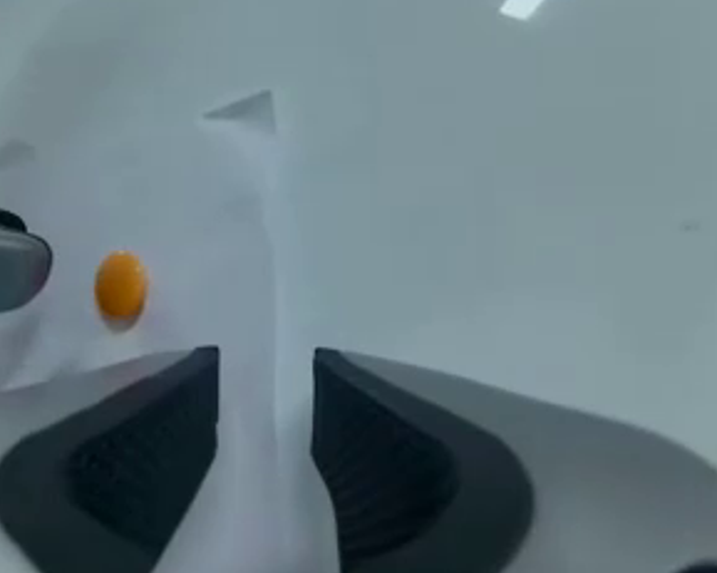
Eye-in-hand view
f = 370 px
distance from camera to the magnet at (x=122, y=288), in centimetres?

14.6cm

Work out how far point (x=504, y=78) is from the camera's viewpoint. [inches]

4.8in

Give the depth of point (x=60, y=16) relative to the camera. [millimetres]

174mm

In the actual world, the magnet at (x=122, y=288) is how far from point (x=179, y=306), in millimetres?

29mm

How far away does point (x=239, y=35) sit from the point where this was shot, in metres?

0.142m

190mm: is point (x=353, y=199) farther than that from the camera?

No

